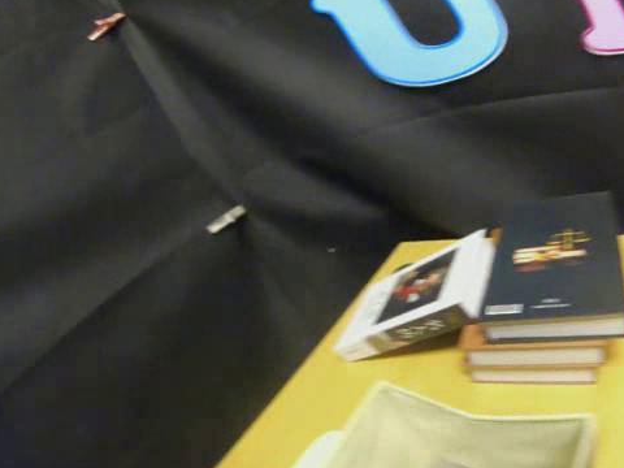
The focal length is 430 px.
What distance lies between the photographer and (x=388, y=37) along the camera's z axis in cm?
73.7

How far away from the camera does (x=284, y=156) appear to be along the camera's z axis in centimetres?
106.0

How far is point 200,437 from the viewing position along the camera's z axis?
36.52 inches

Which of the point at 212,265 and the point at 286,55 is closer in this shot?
the point at 286,55

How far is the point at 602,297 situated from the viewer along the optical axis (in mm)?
359

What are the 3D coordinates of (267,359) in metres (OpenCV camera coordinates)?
(-0.128, 0.387, 1.113)

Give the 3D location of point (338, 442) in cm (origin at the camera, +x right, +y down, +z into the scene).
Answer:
(1.9, 19.4, 30.9)

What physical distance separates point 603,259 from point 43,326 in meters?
1.079

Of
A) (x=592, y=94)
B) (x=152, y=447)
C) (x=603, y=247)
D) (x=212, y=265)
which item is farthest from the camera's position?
(x=212, y=265)

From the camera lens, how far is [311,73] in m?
0.882

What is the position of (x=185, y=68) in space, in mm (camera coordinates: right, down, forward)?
(-349, -530, 1055)

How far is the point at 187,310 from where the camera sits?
1064mm

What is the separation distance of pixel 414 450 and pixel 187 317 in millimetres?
807

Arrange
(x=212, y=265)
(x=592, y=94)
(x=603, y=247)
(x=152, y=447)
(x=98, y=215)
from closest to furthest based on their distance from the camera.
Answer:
(x=603, y=247) → (x=592, y=94) → (x=152, y=447) → (x=98, y=215) → (x=212, y=265)

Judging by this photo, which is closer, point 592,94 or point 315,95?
point 592,94

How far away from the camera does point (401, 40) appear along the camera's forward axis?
729 mm

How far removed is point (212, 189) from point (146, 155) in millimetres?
225

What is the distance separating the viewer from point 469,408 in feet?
1.505

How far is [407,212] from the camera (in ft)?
3.114

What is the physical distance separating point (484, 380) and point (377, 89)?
653mm

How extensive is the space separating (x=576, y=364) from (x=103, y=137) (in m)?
1.193

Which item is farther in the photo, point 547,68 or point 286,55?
point 286,55

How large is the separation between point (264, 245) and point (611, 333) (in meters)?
0.969
